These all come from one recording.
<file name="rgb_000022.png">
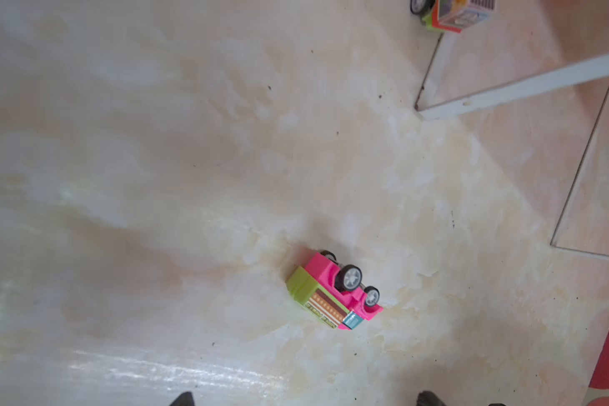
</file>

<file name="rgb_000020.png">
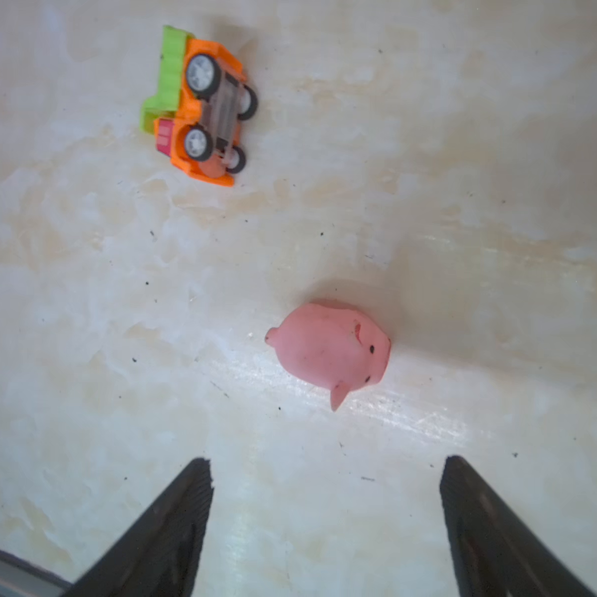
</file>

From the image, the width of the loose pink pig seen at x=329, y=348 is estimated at 4.1 cm.
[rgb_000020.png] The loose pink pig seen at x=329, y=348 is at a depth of 12.8 cm.
